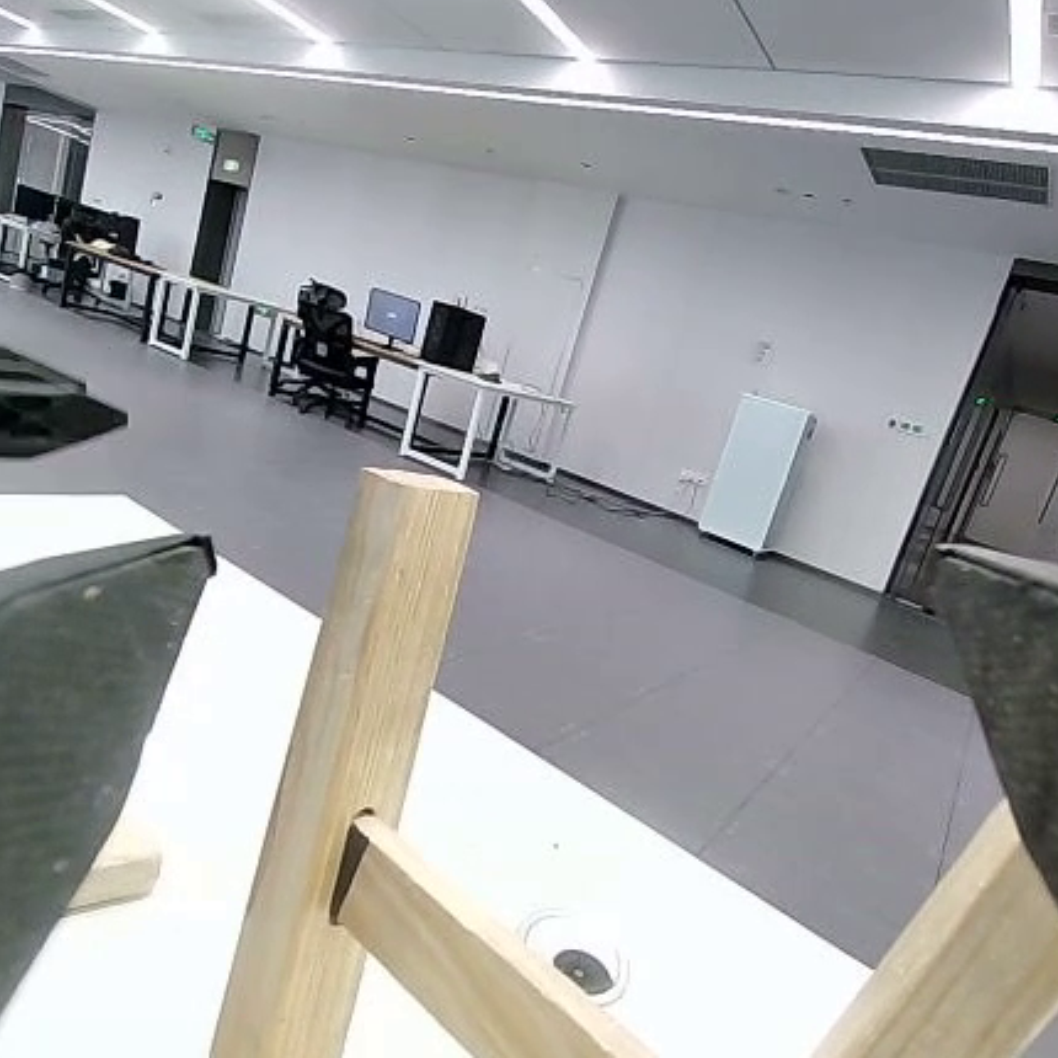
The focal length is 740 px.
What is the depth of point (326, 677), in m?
0.204
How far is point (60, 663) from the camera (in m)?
0.066
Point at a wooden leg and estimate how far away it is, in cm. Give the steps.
Location: (392, 601)
Edges: (287, 758), (404, 787)
Size in the image = sqrt((404 - 287)^2 + (787 - 758)^2) = 121 px
Actual size ≈ 3.6 cm
Distance from the camera = focal length * actual size / size in the image = 740 * 3.6 / 121 = 22.0 cm
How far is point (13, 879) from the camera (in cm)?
6.1
